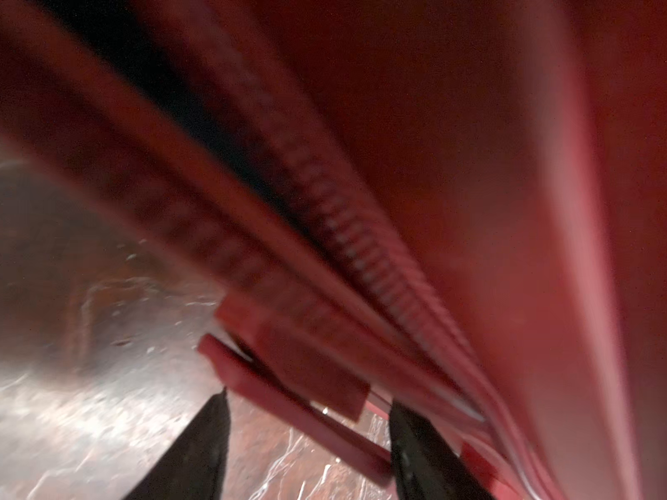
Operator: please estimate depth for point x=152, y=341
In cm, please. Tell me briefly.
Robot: Point x=152, y=341 sits 12.3 centimetres from the camera.
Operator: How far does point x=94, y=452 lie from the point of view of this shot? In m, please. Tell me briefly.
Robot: In this image, the depth of point x=94, y=452 is roughly 0.111 metres.
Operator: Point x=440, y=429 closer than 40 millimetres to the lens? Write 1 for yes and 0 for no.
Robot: 0
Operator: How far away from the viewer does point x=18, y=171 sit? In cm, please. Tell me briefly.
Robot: The distance from the camera to point x=18, y=171 is 9.0 centimetres.
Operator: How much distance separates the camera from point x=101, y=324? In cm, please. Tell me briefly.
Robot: The camera is separated from point x=101, y=324 by 10.9 centimetres.
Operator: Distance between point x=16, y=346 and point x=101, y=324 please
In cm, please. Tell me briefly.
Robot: Point x=16, y=346 and point x=101, y=324 are 2.6 centimetres apart.
